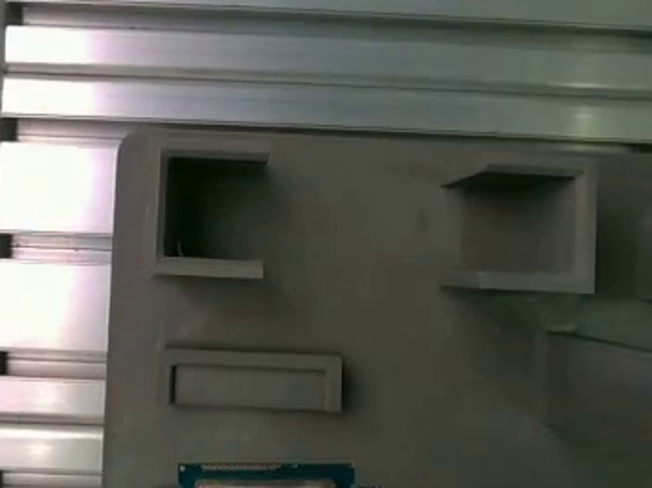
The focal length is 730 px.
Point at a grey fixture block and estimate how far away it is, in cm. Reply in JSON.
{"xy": [230, 380], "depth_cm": 23.0}
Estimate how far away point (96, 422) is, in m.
0.246
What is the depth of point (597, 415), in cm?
20.6
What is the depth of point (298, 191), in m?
0.242
